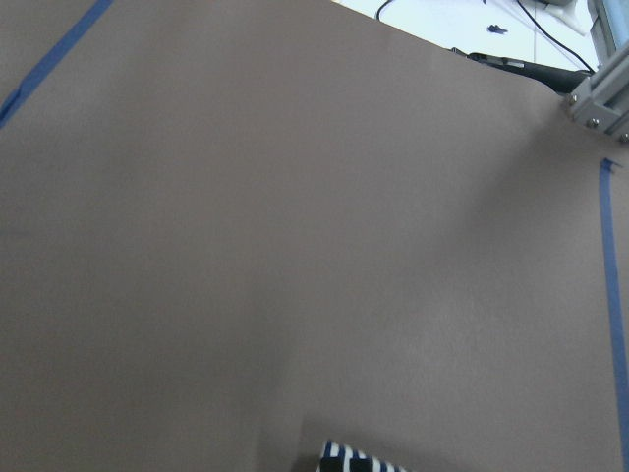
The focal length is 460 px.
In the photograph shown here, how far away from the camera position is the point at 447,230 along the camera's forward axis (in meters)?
0.302

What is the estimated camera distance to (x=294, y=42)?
352 mm

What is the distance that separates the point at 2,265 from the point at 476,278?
0.865ft

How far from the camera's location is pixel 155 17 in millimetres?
328

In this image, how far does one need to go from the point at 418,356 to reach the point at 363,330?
0.110ft

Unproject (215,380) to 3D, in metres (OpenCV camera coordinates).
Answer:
(-0.048, 0.069, 0.222)

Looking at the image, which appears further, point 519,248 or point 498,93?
point 498,93

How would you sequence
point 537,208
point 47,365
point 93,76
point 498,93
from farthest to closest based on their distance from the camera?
point 498,93, point 537,208, point 93,76, point 47,365

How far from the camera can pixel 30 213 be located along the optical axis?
0.784ft

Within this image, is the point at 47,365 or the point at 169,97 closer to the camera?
the point at 47,365

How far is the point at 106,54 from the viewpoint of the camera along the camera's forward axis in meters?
0.301

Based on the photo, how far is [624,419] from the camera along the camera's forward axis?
0.266 m

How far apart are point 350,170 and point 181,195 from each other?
0.111 m

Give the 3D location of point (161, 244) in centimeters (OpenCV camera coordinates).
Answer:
(-8.3, 0.3, 24.9)

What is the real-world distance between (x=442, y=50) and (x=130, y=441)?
370mm

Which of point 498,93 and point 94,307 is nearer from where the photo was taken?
point 94,307

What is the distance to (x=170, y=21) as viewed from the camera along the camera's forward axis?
1.083ft

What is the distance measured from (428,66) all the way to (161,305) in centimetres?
28.7

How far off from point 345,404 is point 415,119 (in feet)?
0.709

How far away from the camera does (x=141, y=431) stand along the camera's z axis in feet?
0.671

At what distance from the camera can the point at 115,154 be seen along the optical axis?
10.54 inches

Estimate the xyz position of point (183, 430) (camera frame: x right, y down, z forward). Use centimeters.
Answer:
(-6.0, 8.8, 20.9)

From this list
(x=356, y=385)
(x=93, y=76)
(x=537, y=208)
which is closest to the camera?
(x=356, y=385)
